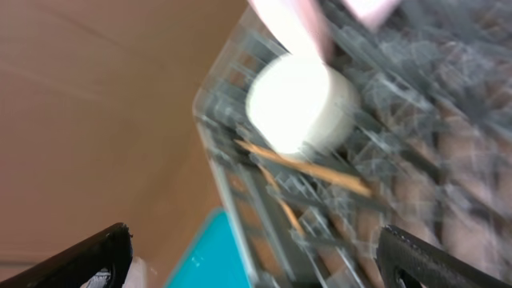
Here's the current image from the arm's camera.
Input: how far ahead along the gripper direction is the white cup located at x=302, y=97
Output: 18.3 cm.
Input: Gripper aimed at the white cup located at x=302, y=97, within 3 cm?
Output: No.
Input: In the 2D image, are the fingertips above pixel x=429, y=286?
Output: Yes.
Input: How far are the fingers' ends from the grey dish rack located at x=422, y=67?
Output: 25.8 cm.
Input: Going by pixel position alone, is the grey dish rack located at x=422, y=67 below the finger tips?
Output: No.
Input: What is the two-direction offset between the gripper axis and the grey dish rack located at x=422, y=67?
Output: Right 16.6 cm, then up 3.3 cm.
